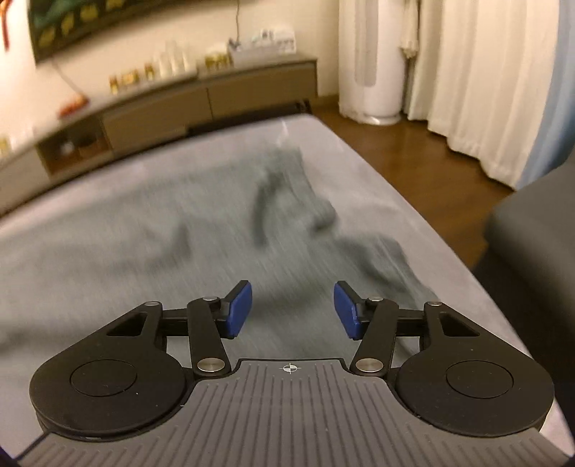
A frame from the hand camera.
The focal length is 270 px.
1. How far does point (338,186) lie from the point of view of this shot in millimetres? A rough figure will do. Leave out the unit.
341
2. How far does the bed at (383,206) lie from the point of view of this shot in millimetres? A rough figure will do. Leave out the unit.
307
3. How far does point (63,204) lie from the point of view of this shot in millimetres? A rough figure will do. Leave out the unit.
373
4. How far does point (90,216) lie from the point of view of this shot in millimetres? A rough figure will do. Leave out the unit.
340
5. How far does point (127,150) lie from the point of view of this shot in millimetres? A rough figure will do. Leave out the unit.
1158
